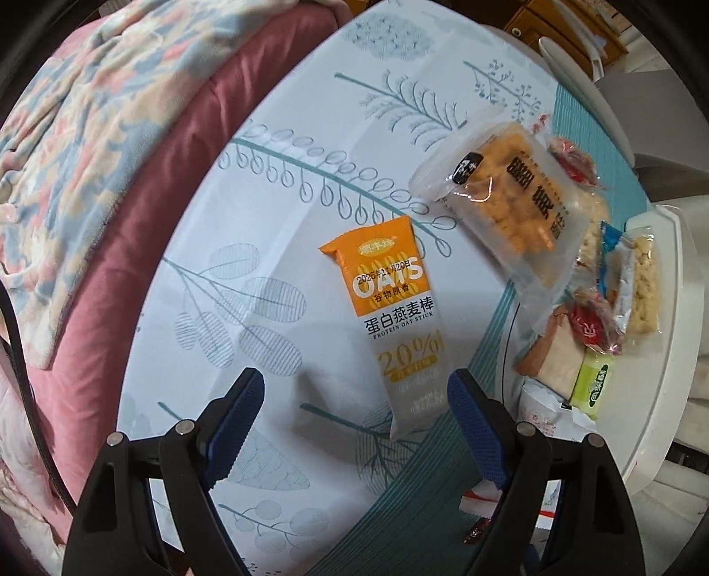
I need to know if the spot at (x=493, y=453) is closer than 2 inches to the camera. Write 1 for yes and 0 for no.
0

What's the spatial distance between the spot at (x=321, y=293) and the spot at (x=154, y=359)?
4.8 inches

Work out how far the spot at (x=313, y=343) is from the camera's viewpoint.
6.2 inches

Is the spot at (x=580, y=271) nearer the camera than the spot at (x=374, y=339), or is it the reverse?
the spot at (x=374, y=339)

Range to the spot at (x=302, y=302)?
6.1 inches

